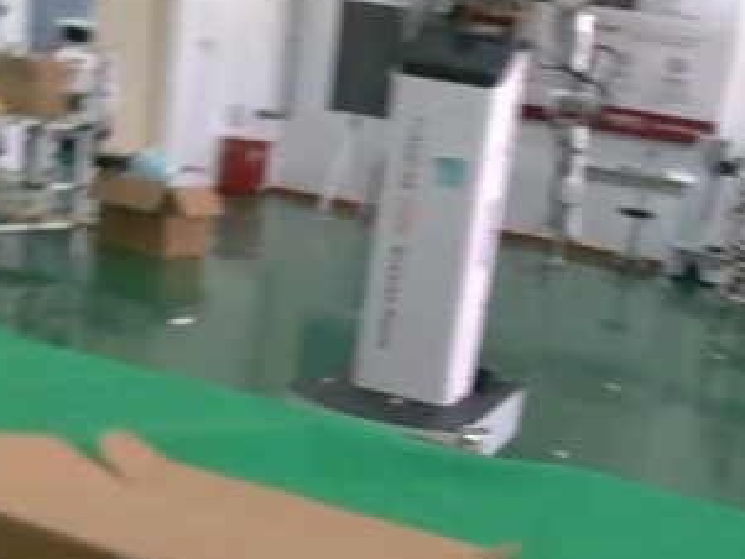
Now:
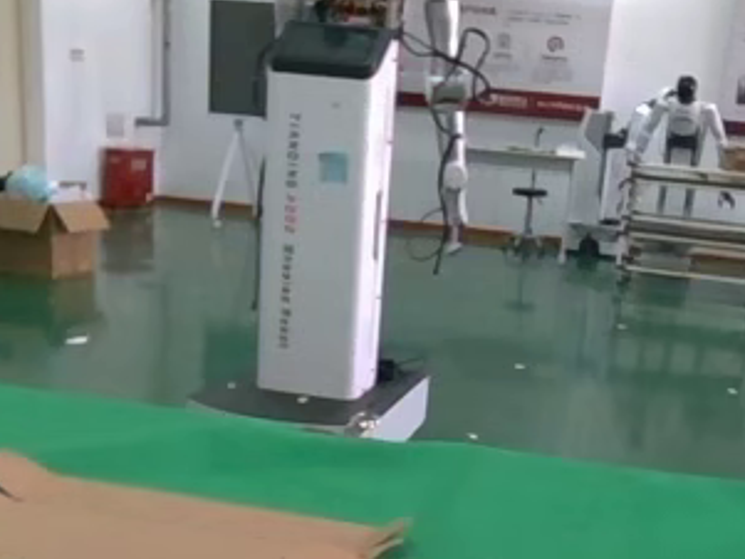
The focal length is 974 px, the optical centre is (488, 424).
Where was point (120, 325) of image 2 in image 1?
[223, 309]
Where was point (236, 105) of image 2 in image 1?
[355, 104]
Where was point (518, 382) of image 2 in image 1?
[609, 403]
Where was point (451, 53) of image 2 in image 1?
[578, 67]
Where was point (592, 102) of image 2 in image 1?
[708, 127]
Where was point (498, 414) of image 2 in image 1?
[587, 434]
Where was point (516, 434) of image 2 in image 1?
[603, 455]
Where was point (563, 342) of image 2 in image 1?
[658, 367]
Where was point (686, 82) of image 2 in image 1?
out of view
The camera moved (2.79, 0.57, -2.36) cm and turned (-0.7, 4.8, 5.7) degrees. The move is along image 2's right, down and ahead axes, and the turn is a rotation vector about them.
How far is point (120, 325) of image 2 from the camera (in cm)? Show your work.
In image 1: (223, 309)
Lens distortion: small
Without the rotation = (223, 309) rotated by (0.7, -4.8, -5.7) degrees = (122, 325)
Disparity in x = 122 - 120 = 2 px, too small to triangulate
Depth ≈ 431.4 cm
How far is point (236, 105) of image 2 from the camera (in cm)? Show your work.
In image 1: (355, 104)
Lens distortion: small
Without the rotation = (355, 104) rotated by (0.7, -4.8, -5.7) degrees = (238, 105)
Disparity in x = 238 - 236 = 2 px, too small to triangulate
Depth ≈ 653.0 cm
